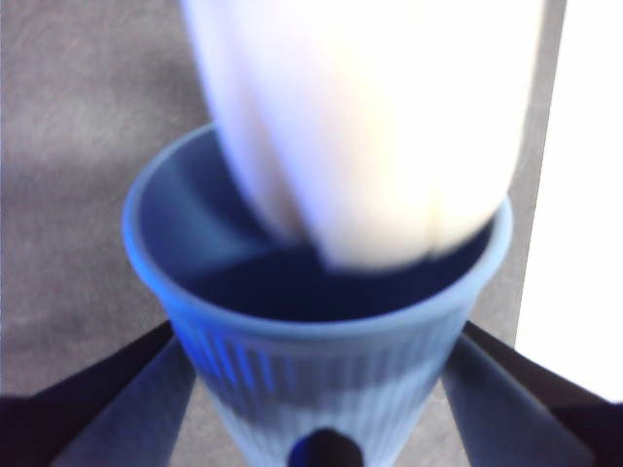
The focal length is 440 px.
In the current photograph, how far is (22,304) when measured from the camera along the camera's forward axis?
173 mm

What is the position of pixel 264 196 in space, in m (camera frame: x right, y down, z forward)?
(-0.014, -0.009, 0.113)

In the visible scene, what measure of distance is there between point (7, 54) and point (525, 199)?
0.639 metres

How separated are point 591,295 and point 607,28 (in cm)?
37.3

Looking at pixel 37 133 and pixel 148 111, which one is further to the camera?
pixel 148 111

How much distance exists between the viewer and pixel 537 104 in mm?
593

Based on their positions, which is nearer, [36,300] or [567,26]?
[36,300]

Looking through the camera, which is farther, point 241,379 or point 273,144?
point 273,144

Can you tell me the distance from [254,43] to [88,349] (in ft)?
0.547

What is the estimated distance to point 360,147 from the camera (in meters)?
0.097

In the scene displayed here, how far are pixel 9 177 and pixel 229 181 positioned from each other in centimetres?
9.7

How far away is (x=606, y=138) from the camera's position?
1.973 ft

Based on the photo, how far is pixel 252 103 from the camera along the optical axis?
0.319 feet

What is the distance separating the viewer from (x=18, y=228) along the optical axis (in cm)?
16.6

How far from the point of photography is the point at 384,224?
108 millimetres

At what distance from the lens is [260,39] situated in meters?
0.089

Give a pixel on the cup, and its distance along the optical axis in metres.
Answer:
(311,360), 0.069 metres

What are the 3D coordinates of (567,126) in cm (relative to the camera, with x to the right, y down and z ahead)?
(35.5, -15.1, 63.3)
